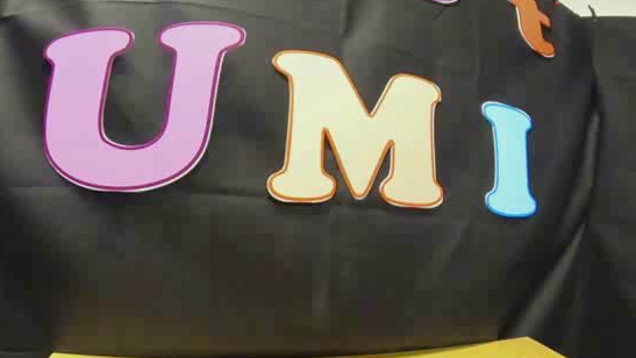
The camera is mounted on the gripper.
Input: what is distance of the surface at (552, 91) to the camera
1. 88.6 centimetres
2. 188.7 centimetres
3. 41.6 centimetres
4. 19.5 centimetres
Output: 1
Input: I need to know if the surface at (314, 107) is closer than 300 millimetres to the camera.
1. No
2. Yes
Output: 1
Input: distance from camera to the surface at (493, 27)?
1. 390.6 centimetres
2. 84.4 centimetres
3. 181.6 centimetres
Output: 2
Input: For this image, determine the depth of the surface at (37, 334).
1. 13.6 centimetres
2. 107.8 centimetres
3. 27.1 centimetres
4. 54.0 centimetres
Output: 4
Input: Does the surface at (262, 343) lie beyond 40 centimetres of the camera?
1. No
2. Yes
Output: 2
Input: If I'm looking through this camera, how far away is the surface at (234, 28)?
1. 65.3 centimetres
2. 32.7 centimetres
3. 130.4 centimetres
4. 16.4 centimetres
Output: 1
